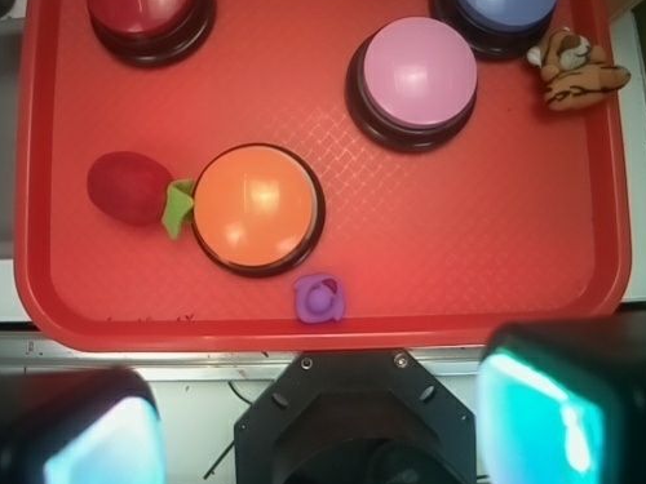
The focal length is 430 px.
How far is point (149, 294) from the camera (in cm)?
28.4
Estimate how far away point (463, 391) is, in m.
0.283
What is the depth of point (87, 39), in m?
0.293
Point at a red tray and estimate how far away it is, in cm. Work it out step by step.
Location: (601, 298)
Edges: (18, 138), (620, 138)
Apparent size = 620 − 18 = 602 px
Real size ≈ 40.8 cm
Depth = focal length × real size / apparent size = 430 × 40.8 / 602 = 29.1 cm
